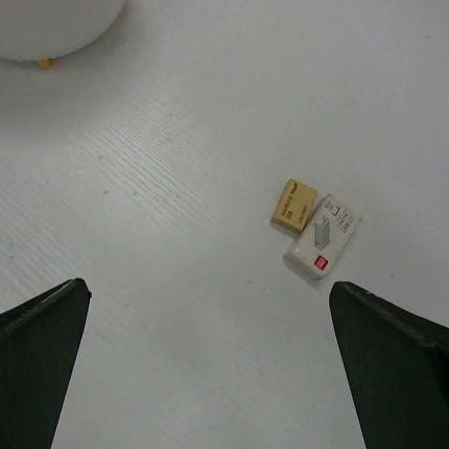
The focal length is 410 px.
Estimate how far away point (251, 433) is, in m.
0.263
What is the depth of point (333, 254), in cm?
28.1
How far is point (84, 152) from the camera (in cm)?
28.3
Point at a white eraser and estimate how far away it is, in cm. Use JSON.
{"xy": [327, 234], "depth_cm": 28.3}
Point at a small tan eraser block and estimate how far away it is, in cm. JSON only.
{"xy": [297, 202], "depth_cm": 28.7}
